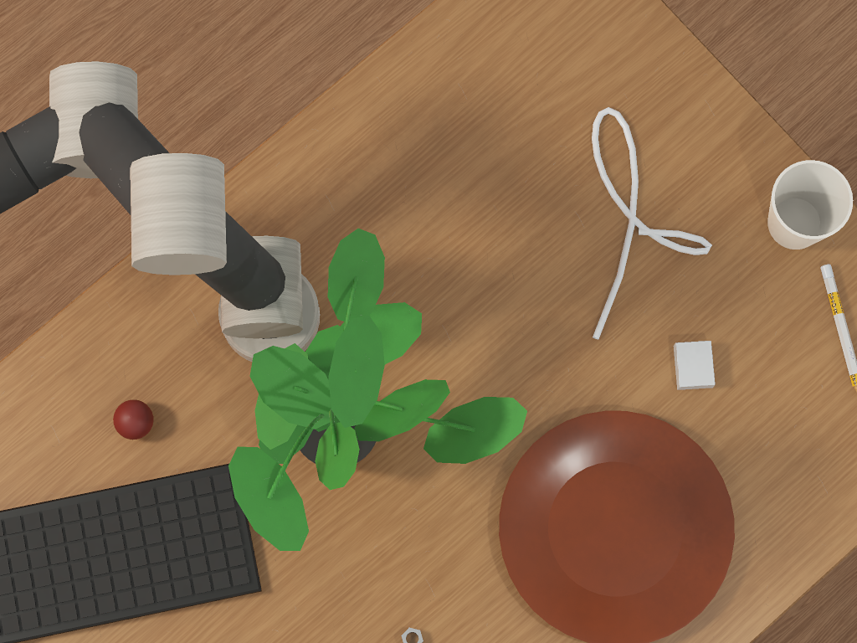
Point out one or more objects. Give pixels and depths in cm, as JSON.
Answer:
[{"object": "plate", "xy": [616, 527], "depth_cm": 208.9}]

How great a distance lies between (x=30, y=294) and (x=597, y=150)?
1.100 metres

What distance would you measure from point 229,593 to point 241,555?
0.038 m

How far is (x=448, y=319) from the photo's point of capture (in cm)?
213.4

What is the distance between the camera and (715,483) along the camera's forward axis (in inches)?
82.16

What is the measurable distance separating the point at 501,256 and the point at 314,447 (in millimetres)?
289

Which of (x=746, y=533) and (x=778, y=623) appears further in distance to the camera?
(x=778, y=623)

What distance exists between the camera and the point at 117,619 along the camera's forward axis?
205.8cm

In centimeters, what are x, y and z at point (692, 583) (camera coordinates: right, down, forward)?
(26.0, 25.8, 207.1)

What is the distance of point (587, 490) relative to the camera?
209.7cm

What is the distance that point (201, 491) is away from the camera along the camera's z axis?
81.87 inches

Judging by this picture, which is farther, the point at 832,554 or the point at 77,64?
the point at 832,554

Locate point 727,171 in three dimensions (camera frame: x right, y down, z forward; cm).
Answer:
(30.8, -15.5, 216.8)

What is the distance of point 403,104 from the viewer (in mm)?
2179

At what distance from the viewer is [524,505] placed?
82.07 inches

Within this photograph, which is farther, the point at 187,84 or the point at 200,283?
the point at 187,84

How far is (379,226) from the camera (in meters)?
2.152

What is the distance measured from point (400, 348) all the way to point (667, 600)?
37.3cm
